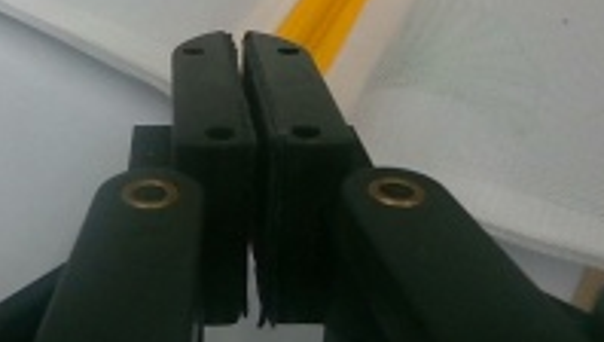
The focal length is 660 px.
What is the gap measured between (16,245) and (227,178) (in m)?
0.064

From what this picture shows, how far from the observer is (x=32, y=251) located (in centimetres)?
12.2

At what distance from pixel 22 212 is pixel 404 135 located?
76mm

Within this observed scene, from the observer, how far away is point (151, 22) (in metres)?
0.145

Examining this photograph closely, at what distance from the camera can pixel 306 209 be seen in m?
0.082

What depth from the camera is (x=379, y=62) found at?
141mm

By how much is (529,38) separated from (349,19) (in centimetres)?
3.8

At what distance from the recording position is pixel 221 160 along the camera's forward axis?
78 mm

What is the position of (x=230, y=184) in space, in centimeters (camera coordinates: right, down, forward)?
(-0.9, 0.2, 7.9)

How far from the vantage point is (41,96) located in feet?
0.450

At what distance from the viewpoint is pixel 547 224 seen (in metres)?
0.123

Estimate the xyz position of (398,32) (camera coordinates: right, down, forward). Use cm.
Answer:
(2.0, -3.0, 14.5)

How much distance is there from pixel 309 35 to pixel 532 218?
5.5 centimetres

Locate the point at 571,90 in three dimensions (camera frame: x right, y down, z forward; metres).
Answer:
(0.053, -0.016, 0.141)

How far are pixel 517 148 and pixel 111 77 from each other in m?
0.083

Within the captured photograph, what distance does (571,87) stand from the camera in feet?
0.463

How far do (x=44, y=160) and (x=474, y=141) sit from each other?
0.280 feet

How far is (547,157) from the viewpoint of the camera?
132mm
